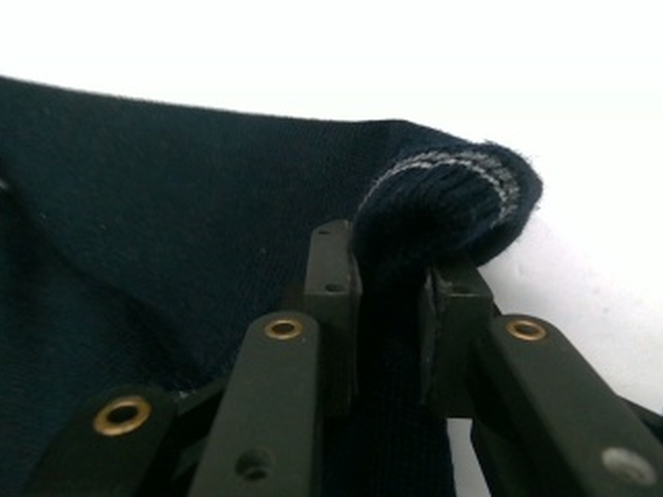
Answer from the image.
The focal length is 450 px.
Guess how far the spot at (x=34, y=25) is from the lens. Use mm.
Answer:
241 mm
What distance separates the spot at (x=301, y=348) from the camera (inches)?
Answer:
2.7 in
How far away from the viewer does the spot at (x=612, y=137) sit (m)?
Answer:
0.164 m
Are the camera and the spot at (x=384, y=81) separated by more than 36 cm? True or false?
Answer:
false
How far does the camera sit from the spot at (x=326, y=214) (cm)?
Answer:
17.0 cm
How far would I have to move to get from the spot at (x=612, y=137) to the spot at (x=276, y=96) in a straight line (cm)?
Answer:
13.5 cm
